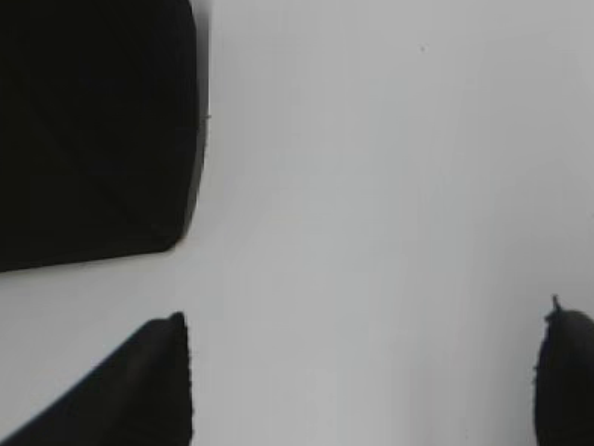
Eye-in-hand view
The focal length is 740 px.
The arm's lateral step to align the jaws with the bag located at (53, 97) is 4.6 inches left.
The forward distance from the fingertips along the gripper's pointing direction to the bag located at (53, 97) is 7.4 inches.
